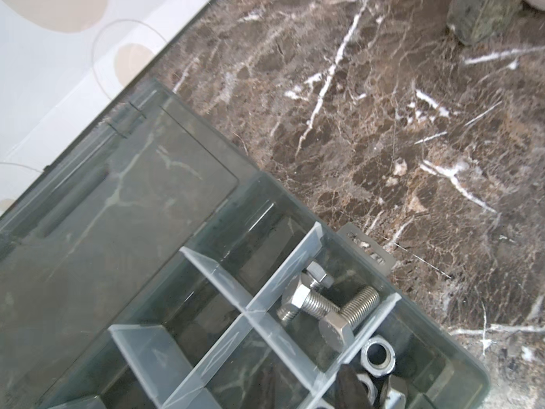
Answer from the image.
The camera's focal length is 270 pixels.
Which would a vertical shutter slit moving right-to-left across the frame expose last, the dividers at (x=211, y=274) or the nuts at (x=379, y=355)?
the dividers
For an observer opposite the camera and looking at it, does the dividers at (x=211, y=274) appear to the left of the nuts at (x=379, y=355)?
no
